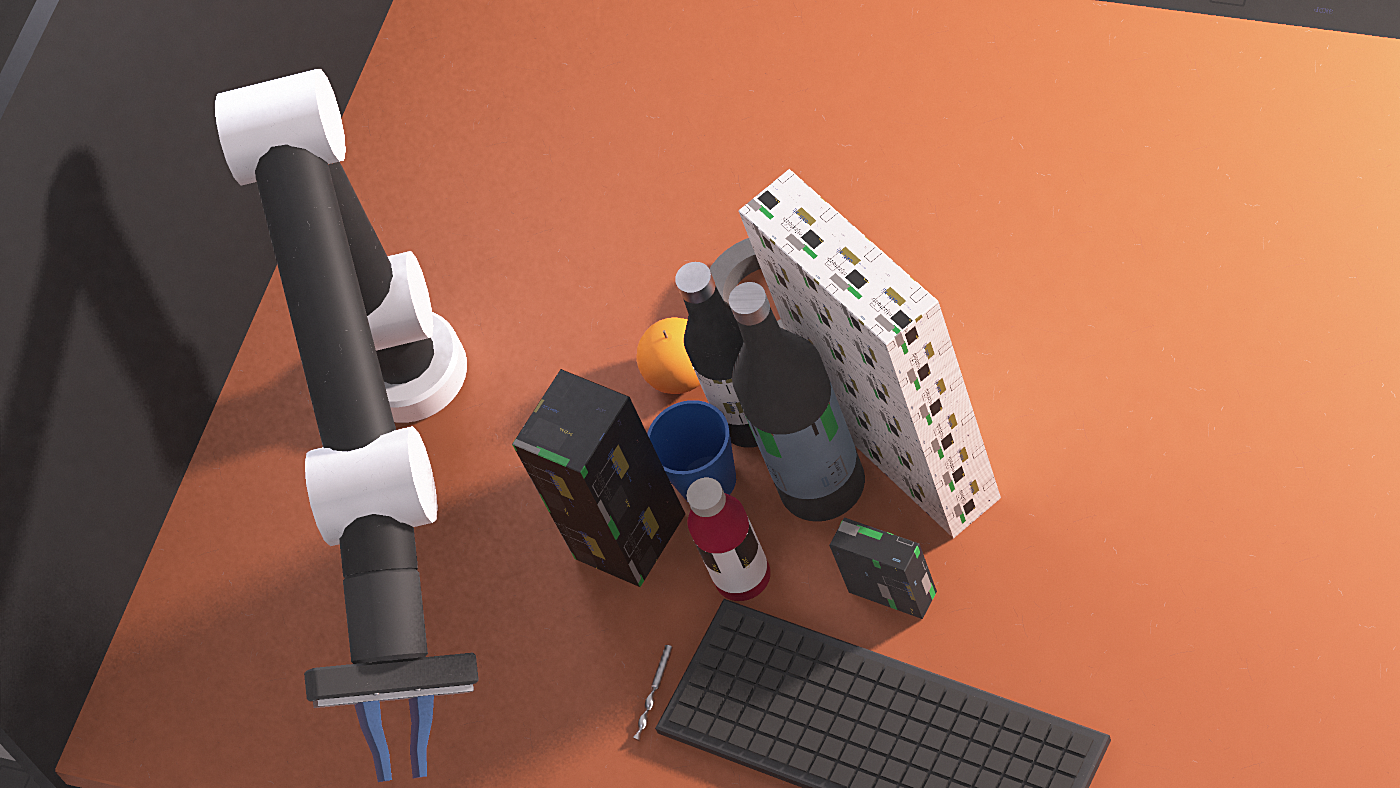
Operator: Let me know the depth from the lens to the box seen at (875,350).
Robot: 2.73 meters.
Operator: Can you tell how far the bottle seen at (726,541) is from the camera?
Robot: 2.89 meters.
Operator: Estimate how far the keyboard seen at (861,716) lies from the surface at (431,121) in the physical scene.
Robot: 0.79 meters.
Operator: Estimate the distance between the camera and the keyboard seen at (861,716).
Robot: 2.87 meters.
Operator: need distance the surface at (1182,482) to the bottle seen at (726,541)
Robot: 0.39 meters.
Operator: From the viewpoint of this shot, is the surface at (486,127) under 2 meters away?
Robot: No.
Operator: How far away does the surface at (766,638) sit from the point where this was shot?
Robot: 2.93 meters.
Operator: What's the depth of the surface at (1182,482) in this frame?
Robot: 2.93 meters.
